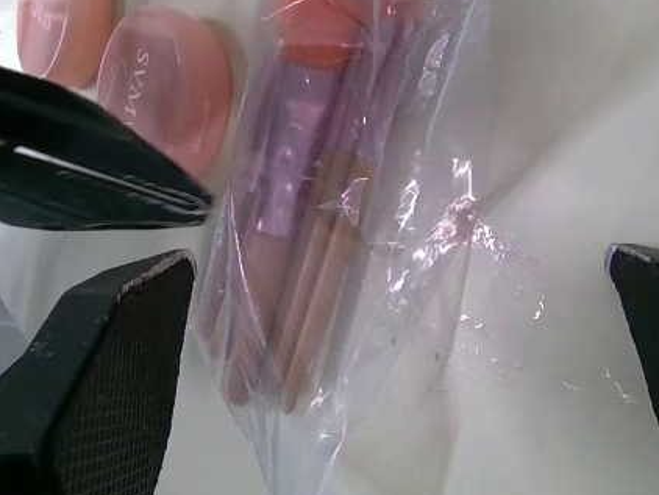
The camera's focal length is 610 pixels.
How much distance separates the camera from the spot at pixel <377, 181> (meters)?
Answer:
0.132 m
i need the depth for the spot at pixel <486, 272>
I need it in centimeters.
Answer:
11.6 cm
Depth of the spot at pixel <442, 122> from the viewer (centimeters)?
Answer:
11.9 cm
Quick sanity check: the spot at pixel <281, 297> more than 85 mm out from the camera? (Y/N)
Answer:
Y
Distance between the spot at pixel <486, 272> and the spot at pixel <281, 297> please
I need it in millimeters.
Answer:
53 mm
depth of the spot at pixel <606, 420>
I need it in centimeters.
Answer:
10.1 cm
